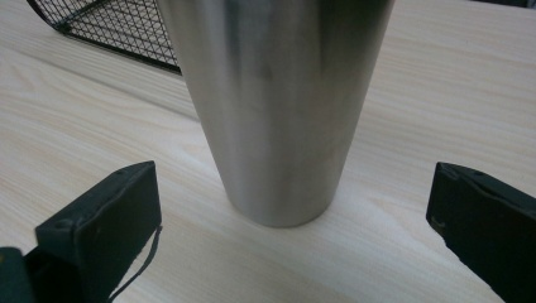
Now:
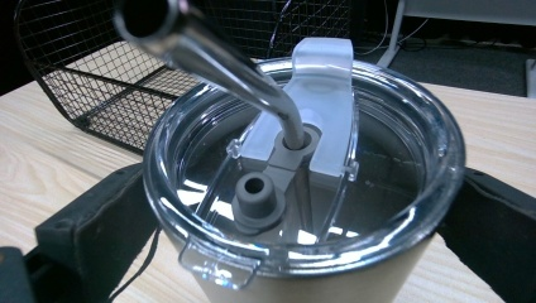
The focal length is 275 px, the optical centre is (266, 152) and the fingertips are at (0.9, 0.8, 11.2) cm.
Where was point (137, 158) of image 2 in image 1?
[125, 60]
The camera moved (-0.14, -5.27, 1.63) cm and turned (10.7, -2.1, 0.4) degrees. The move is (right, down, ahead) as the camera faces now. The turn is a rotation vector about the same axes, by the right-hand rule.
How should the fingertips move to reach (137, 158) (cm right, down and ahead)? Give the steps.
Match in image 1: (125, 60)
Lens distortion: small
Without the rotation = (125, 60) rotated by (-10.7, 2.1, -0.4) degrees = (143, 116)
Disparity in y = 116 - 158 = -42 px
Pixels from centre = 116 - 152 = -36 px
Depth = (focal length * move down - pixels from centre * move ahead) / disparity = (275 * (-5.27) - (-36) * 1.63) / (-42) = (-1449.25 - (-58.68)) / (-42) = -1390.57 / (-42) = 33.1 cm
Right of the camera ~ -15.7 cm
Down from the camera ~ 0.8 cm
Offset = (right, down, depth) - fingertips = (-15.7, 0.8, 33.1) - (0.9, 0.8, 11.2) = (-16.6, 0.0, 21.9) cm
Between the fingers? no
